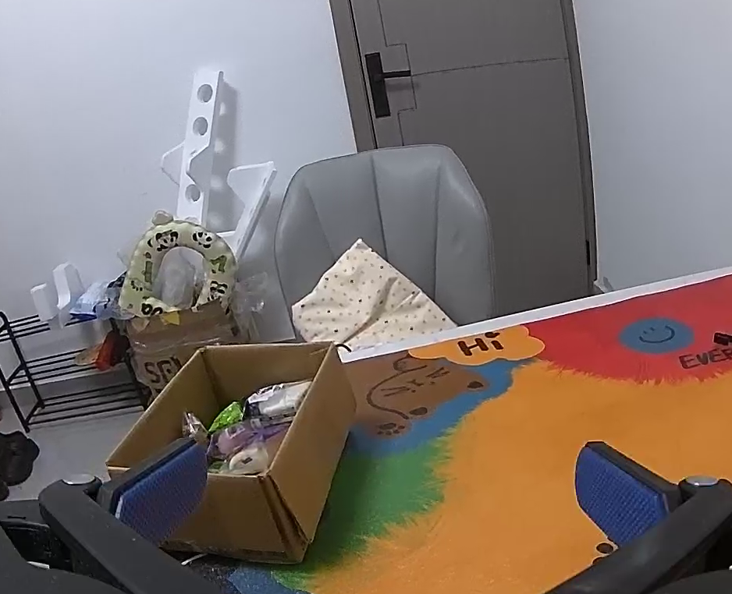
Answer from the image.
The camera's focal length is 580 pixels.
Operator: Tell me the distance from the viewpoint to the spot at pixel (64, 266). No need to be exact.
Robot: 82 inches
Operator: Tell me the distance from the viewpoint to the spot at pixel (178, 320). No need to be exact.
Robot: 75 inches
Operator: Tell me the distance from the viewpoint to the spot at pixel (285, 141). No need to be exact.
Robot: 81 inches
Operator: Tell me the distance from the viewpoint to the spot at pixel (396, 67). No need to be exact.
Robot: 78 inches
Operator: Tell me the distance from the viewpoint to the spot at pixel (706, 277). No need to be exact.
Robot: 30 inches
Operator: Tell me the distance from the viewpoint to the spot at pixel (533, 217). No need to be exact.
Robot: 87 inches
